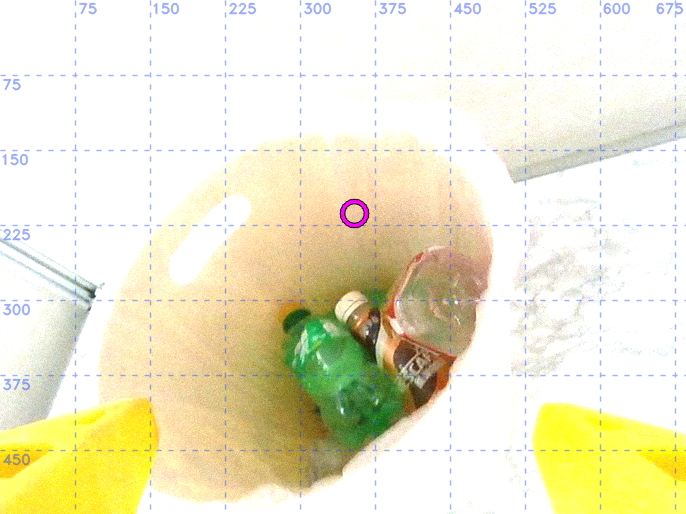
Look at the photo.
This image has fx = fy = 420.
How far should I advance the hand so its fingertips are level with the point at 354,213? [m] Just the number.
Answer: 0.293
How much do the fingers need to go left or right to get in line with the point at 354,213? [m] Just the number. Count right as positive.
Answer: 0.006
